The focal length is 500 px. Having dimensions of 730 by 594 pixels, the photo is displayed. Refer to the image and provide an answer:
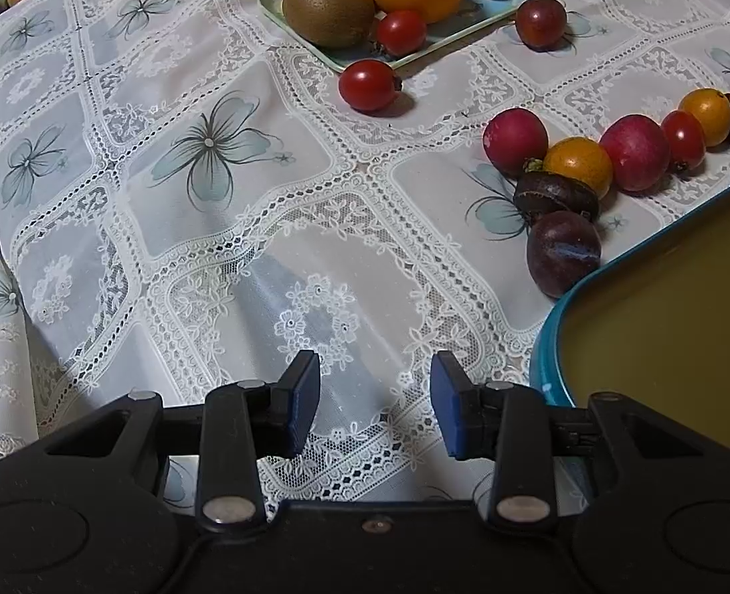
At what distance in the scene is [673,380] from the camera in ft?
0.638

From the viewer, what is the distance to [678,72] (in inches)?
11.15

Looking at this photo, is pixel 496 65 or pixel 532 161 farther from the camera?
pixel 496 65

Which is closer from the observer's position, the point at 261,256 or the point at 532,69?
the point at 261,256

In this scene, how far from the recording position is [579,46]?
309mm

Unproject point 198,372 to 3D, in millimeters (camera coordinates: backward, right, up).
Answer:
(-210, -73, -34)

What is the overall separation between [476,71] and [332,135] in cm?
11.3

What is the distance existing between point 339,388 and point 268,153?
0.427ft

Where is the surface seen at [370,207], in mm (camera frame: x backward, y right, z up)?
(-241, 3, 43)

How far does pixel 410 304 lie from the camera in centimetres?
21.2

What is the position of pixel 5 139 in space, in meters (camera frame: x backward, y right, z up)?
(-0.333, -0.312, 0.126)

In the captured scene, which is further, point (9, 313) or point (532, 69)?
point (532, 69)

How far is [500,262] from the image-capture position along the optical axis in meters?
0.219

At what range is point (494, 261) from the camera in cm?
21.9

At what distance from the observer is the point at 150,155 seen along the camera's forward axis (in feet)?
0.906

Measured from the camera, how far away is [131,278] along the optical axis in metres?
0.236

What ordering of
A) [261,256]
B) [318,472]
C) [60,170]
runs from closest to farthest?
[318,472] → [261,256] → [60,170]

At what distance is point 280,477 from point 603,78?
309mm

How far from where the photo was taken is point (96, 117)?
12.32 inches

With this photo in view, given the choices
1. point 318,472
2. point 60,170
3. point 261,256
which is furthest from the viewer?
point 60,170

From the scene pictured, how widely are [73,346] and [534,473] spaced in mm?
261

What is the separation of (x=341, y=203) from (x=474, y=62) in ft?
0.491

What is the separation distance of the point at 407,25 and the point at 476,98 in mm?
67
